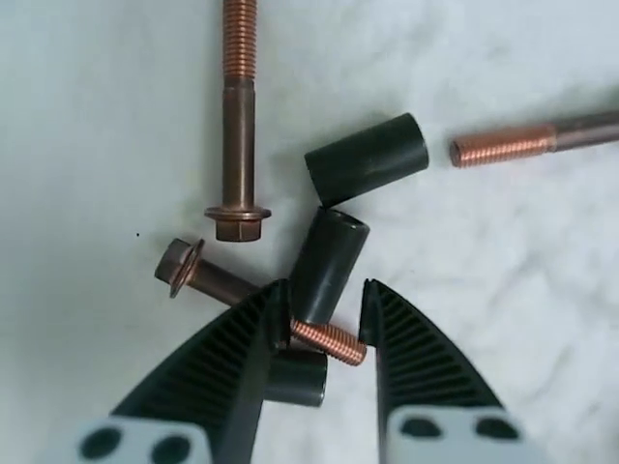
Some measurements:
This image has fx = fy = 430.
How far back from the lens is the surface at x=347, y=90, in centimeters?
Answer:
about 14.2 centimeters
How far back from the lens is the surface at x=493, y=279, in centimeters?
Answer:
about 14.9 centimeters
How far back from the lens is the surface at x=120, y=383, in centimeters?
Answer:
about 15.6 centimeters
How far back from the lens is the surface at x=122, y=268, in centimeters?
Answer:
about 15.0 centimeters
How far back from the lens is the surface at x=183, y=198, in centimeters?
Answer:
about 14.6 centimeters
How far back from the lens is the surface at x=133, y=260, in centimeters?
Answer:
about 14.9 centimeters
